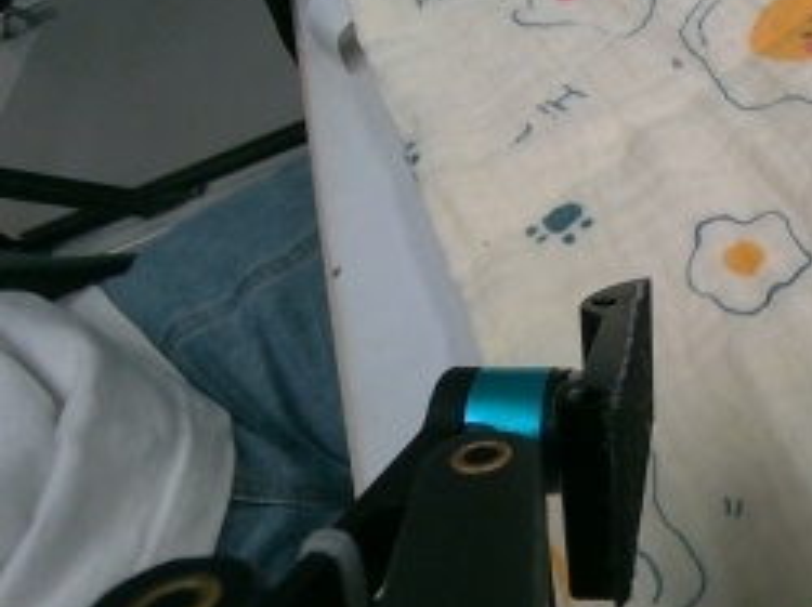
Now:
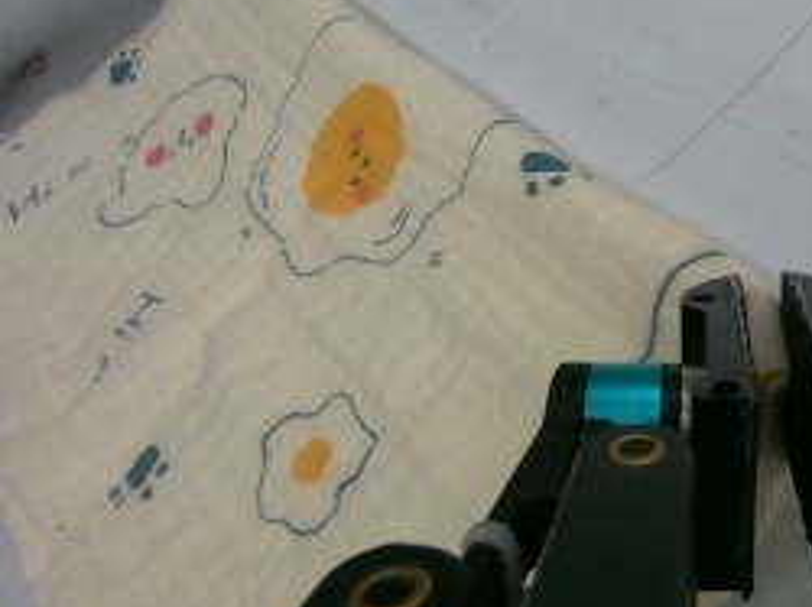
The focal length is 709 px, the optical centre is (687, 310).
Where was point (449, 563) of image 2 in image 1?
on the gripper
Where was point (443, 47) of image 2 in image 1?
out of view
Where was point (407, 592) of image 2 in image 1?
on the gripper
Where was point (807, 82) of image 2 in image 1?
out of view
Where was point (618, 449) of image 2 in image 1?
on the gripper
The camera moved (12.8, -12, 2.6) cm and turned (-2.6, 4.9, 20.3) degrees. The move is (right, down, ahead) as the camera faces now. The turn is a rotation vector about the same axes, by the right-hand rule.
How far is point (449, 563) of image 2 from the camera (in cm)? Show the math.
In image 1: it moves with the camera, so can't triangulate
Depth by eye: about 5.7 cm
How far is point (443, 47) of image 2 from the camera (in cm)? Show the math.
In image 1: out of view, so can't triangulate
Depth by eye: about 20.2 cm
